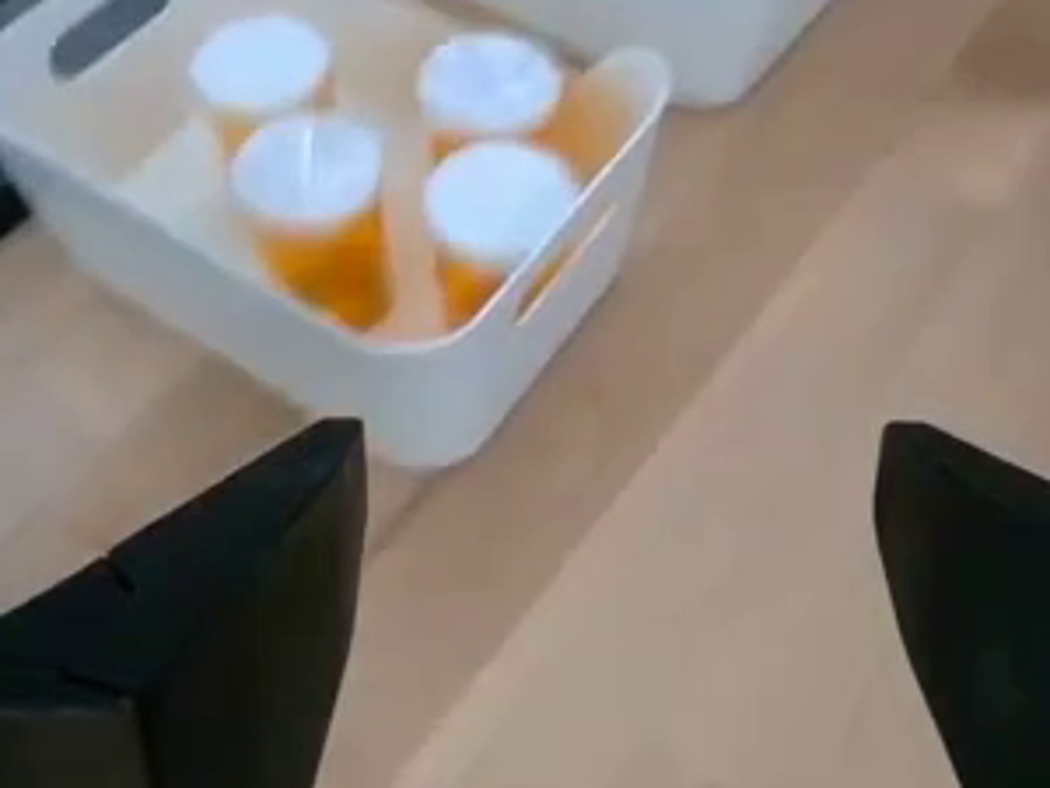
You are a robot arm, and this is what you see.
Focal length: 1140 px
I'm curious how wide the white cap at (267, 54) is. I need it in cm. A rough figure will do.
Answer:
roughly 5 cm
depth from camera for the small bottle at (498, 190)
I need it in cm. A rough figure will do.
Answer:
Depth: 34 cm.
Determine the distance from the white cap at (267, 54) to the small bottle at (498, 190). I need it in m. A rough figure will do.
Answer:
roughly 0.10 m
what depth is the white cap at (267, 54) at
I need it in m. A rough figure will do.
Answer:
It's 0.38 m away.
